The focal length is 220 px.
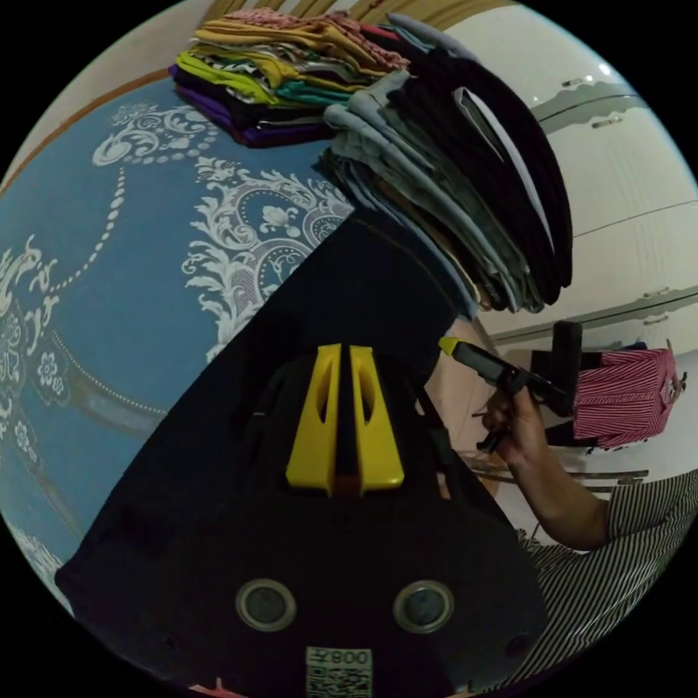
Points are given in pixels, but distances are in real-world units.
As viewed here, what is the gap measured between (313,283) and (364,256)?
0.084 metres

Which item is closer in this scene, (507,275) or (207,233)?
(207,233)

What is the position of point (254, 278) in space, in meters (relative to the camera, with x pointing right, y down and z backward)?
(-0.095, -0.072, -0.201)

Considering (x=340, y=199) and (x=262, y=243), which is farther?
(x=340, y=199)

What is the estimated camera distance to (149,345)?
14.2 centimetres

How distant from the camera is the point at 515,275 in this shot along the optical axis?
9.48 inches

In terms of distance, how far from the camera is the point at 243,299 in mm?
193

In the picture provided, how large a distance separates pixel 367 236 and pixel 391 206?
55 millimetres

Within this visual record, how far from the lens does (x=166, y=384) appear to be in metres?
0.146

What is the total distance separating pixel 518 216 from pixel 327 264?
229 millimetres

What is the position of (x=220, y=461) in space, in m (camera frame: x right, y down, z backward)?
(-0.113, 0.099, -0.157)

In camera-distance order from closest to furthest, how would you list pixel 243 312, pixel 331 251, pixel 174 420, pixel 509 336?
pixel 174 420 → pixel 243 312 → pixel 331 251 → pixel 509 336

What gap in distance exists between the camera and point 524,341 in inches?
45.12

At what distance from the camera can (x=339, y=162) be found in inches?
9.56

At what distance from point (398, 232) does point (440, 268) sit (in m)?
0.084

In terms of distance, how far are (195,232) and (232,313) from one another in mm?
101

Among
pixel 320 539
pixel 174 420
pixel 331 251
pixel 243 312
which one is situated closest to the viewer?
pixel 320 539

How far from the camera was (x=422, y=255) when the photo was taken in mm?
296

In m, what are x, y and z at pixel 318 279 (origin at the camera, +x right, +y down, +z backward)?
(-0.034, -0.078, -0.237)

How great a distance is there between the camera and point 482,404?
4.417 ft

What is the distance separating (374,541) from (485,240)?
0.304m

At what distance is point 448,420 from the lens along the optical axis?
1.118 m
